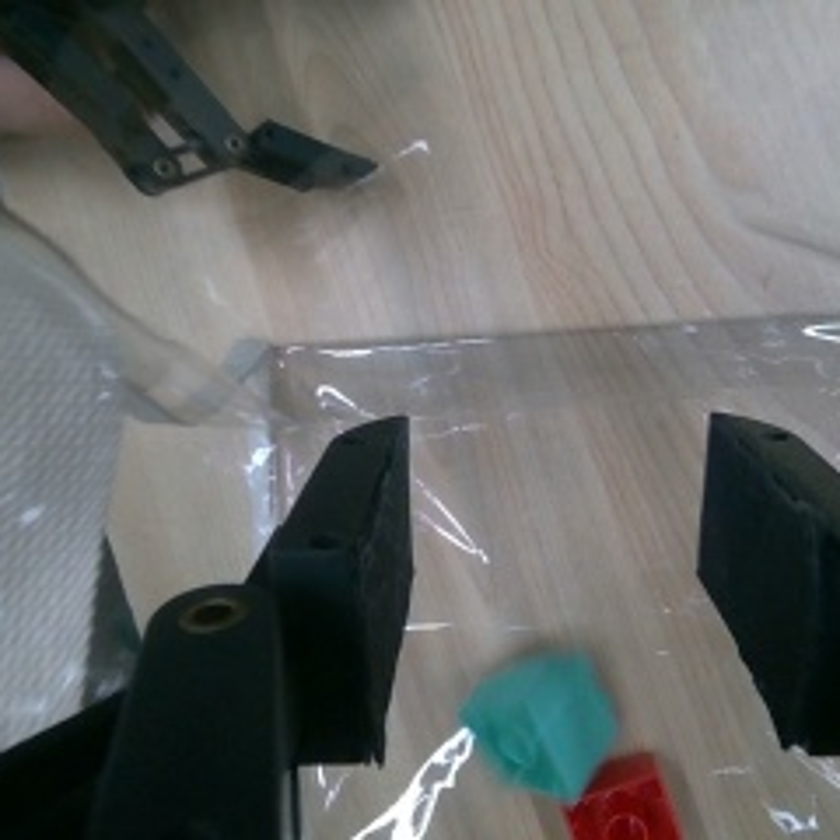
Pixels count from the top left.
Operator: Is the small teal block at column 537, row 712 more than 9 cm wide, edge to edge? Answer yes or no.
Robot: no
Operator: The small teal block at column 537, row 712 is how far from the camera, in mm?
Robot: 233
